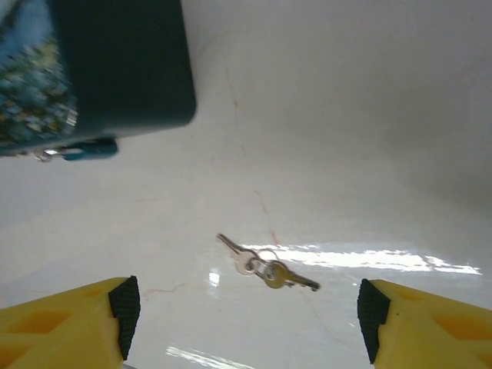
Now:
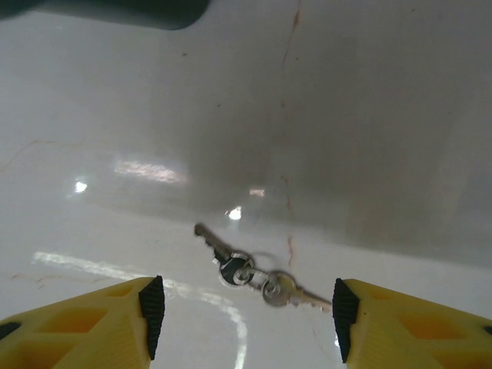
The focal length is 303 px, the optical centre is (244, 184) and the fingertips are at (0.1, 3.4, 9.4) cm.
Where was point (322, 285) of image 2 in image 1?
[305, 267]
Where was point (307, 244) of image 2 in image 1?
[284, 235]
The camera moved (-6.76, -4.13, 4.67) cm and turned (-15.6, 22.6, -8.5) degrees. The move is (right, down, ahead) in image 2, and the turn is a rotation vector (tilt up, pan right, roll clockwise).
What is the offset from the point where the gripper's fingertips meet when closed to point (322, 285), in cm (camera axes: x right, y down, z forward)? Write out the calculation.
Same point in image 1: (305, 267)
Lens distortion: small
Corrected for the turn = (305, 267) rotated by (15.6, -22.6, 8.5) degrees = (177, 181)
Disparity in x = 177 - 322 = -145 px
Pixels from centre = 177 - 244 = -67 px
Depth = (focal length · move right - pixels from centre · move ahead) / disparity = (303 · (-6.76) - (-67) · 4.67) / (-145) = (-2048.28 - (-312.89)) / (-145) = -1735.39 / (-145) = 12.0 cm
Right of the camera = (x - centre x) · depth / focal length = (322 - 244) · 12.0 / 303 = 3.1 cm
Down from the camera = (y - centre y) · depth / focal length = (285 - 184) · 12.0 / 303 = 4.0 cm
Offset = (right, down, depth) - fingertips = (3.1, 4.0, 12.0) - (0.1, 3.4, 9.4) = (3.0, 0.6, 2.6) cm
Between the fingers? no
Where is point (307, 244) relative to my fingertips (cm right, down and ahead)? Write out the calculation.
Same point in image 1: (284, 235)
Lens distortion: small
Corrected for the turn = (284, 235) rotated by (15.6, -22.6, 8.5) degrees = (160, 148)
Disparity in x = 160 - 307 = -147 px
Pixels from centre = 160 - 244 = -84 px
Depth = (focal length · move right - pixels from centre · move ahead) / disparity = (303 · (-6.76) - (-84) · 4.67) / (-147) = (-2048.28 - (-392.28)) / (-147) = -1656 / (-147) = 11.3 cm
Right of the camera = (x - centre x) · depth / focal length = (307 - 244) · 11.3 / 303 = 2.3 cm
Down from the camera = (y - centre y) · depth / focal length = (244 - 184) · 11.3 / 303 = 2.2 cm
Offset = (right, down, depth) - fingertips = (2.3, 2.2, 11.3) - (0.1, 3.4, 9.4) = (2.2, -1.2, 1.9) cm
Between the fingers? no
